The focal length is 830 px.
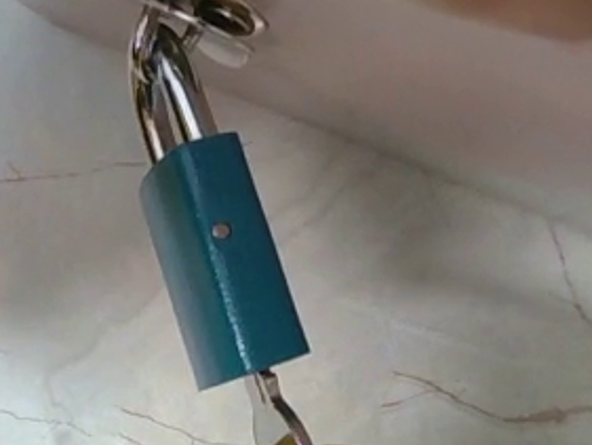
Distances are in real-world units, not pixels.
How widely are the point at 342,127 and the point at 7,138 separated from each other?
0.095 metres

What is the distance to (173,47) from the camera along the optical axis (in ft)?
0.292

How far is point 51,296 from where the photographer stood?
0.167 metres

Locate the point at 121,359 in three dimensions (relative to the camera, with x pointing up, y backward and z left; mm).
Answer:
(-25, -152, 32)

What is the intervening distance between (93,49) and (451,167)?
0.329 ft

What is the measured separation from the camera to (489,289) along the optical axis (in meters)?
0.121

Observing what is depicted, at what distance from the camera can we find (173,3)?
0.082 m

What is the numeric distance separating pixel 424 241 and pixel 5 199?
0.103 m

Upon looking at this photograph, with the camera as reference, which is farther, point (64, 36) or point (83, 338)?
point (64, 36)

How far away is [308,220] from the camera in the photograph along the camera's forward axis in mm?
141

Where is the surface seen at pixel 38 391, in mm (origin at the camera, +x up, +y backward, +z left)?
(-32, -161, 50)

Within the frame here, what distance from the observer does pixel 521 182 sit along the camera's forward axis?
4.30 inches

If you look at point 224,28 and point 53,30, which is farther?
point 53,30

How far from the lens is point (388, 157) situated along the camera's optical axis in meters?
0.136

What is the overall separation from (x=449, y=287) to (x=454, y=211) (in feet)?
0.039

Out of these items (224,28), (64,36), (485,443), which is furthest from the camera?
(64,36)

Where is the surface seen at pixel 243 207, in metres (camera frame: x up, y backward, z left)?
(0.002, -0.085, 0.005)

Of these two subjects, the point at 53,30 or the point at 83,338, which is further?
the point at 53,30

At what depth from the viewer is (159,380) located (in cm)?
14.7

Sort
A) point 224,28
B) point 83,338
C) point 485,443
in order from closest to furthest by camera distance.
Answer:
point 224,28
point 485,443
point 83,338

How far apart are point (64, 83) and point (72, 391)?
0.235 feet

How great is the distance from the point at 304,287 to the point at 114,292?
42 mm

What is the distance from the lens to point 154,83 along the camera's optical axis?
0.090m
